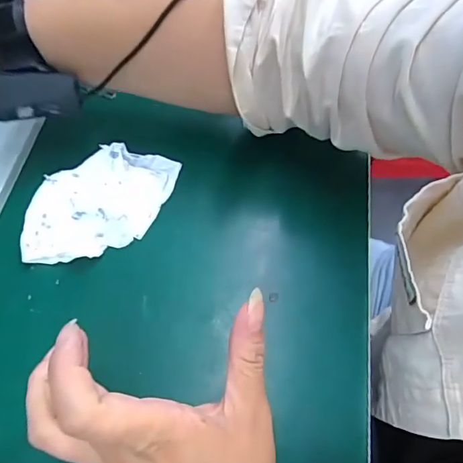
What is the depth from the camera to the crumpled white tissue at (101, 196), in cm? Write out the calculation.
Opposite edges: (20, 242), (182, 165)
Real size across the view ≈ 14.2 cm
Size in pixels = sqrt((182 - 20)^2 + (242 - 165)^2) = 179 px
Focal length ≈ 460 px
Depth = focal length * real size / size in pixels = 460 * 14.2 / 179 = 36.5 cm
